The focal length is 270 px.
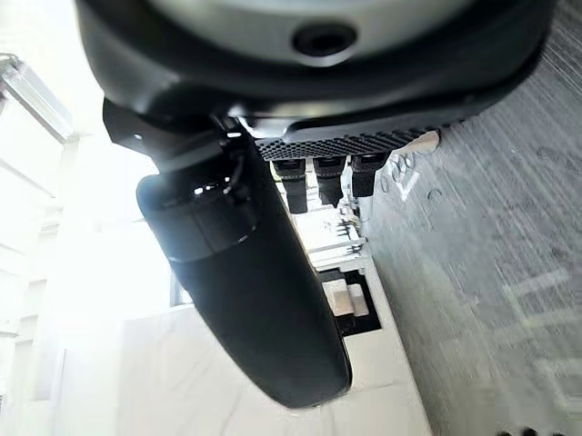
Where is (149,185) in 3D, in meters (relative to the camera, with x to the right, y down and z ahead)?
(-0.030, -0.009, 0.059)

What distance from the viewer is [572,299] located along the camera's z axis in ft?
2.515

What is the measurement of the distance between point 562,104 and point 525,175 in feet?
0.722

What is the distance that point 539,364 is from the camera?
922 millimetres

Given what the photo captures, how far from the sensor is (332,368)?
0.263 feet

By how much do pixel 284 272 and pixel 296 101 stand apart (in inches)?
1.46

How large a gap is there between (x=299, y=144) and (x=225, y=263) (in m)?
0.039

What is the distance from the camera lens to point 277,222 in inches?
2.48

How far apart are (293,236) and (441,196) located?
1.416m

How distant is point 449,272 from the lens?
133.6 centimetres

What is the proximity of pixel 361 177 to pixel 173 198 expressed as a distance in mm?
110

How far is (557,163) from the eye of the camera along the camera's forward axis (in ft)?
2.424

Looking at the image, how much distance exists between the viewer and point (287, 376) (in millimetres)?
75

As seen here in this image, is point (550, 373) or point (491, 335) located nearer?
point (550, 373)

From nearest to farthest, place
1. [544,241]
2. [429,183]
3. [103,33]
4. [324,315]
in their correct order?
[103,33] → [324,315] → [544,241] → [429,183]

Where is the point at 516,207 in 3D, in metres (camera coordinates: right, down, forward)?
(0.744, -0.066, 0.897)

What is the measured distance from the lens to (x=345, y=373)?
85 mm

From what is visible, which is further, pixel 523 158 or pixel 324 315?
pixel 523 158

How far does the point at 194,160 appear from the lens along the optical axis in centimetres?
5.5

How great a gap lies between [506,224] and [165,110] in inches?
46.68

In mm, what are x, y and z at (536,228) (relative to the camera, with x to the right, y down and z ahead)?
(763, 2, 840)

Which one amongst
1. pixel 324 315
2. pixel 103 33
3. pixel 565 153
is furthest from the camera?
pixel 565 153
